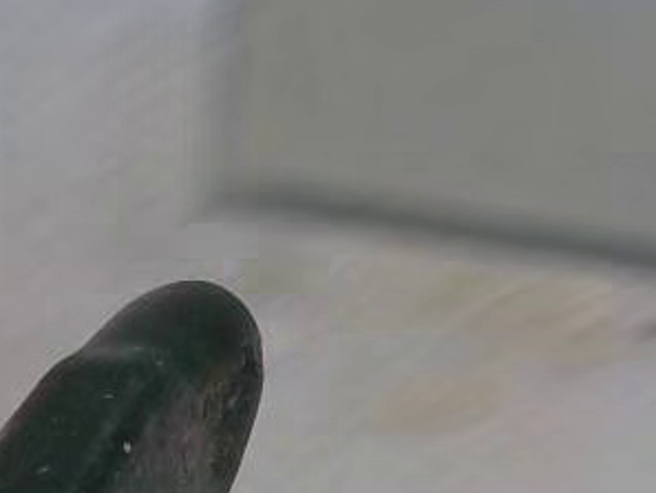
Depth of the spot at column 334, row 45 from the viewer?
~5.7 inches

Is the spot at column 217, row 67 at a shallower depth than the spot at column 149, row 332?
no

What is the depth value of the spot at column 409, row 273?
~6.5 inches

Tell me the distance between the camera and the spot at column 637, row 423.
~7.2 inches

